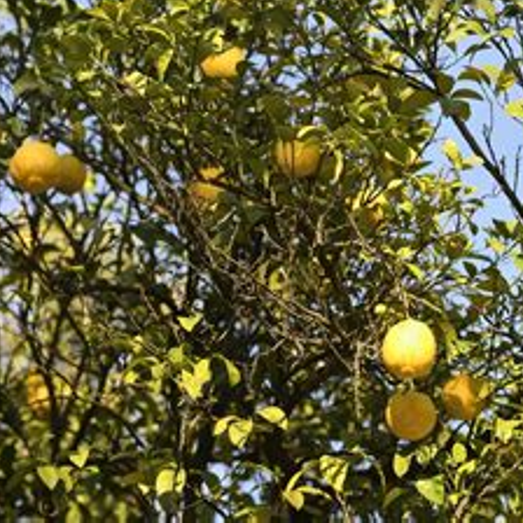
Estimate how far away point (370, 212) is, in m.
4.309
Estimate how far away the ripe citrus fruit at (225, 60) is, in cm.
424.2
